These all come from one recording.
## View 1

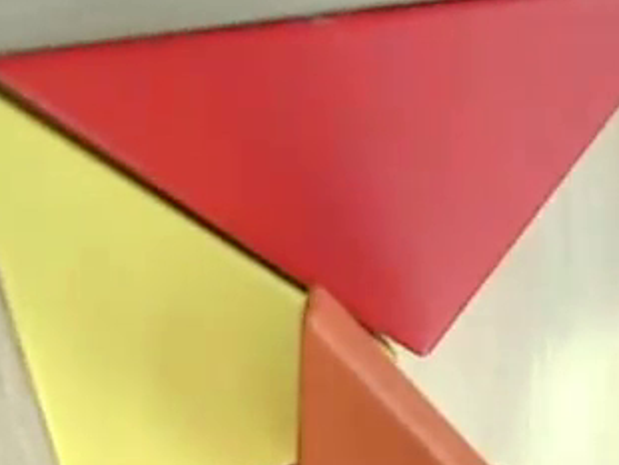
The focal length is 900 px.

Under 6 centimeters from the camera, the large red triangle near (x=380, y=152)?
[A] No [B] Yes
A
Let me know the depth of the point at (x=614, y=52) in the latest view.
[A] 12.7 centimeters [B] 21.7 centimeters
A
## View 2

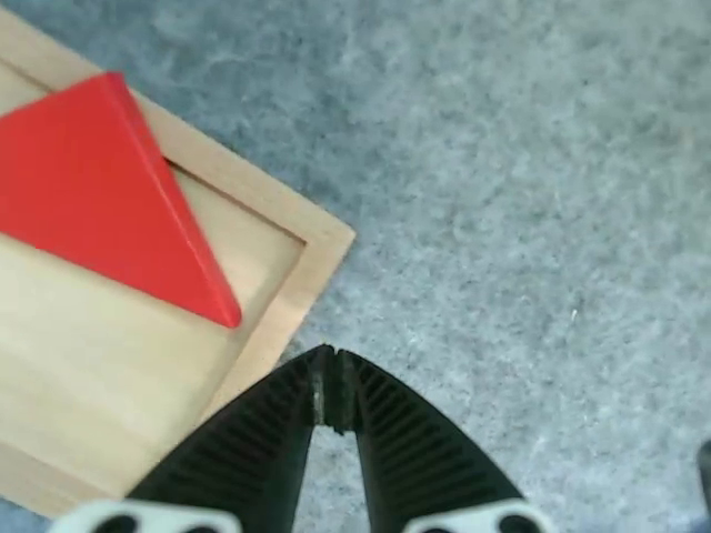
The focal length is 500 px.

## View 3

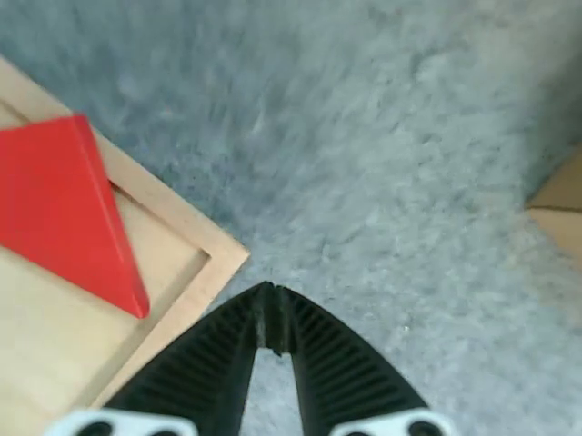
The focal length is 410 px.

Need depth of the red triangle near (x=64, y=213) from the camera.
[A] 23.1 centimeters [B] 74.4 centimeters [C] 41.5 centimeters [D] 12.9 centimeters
D
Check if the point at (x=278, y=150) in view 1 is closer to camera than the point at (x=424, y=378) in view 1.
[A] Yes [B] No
A
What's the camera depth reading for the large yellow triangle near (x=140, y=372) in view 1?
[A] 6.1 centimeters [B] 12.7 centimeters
B
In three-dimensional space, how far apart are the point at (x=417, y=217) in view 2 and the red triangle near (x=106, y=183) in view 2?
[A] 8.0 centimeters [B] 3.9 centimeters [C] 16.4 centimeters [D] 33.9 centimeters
A
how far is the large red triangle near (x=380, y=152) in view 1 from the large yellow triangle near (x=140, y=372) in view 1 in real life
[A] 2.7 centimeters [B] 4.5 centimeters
B
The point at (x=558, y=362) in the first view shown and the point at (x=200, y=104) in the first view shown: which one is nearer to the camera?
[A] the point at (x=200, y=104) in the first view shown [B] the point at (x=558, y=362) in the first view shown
A
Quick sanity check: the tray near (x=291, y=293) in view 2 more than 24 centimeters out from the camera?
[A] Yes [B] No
B
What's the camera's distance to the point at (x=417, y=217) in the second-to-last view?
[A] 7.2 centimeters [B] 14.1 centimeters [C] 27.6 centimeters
B
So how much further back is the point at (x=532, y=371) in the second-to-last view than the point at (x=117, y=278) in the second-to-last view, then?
2.1 centimeters.
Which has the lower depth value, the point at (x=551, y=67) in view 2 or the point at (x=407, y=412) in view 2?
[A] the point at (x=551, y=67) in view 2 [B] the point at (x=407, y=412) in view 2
B
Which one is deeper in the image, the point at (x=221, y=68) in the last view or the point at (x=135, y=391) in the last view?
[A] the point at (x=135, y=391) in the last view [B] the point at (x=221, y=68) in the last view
B
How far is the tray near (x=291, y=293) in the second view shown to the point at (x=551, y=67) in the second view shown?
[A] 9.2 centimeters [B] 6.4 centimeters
A
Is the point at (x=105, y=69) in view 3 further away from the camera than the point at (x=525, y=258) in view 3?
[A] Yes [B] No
B
